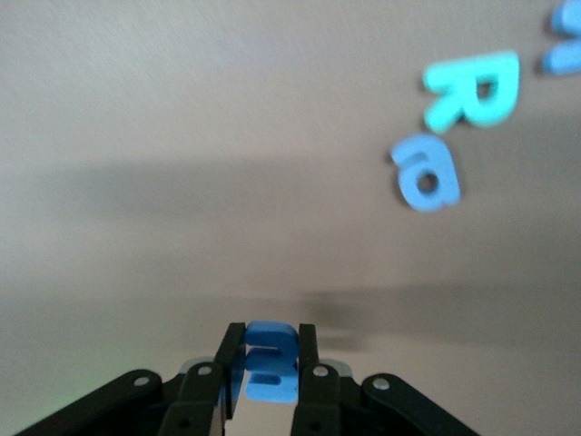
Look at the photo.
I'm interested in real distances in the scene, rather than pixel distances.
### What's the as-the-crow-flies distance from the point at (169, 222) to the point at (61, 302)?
0.103 m

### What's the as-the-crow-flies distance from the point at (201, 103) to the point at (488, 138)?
0.130 m

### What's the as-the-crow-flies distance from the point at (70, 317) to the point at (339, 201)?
0.193 m

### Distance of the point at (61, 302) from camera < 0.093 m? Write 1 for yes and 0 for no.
0

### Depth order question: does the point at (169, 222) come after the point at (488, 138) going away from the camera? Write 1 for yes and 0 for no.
1

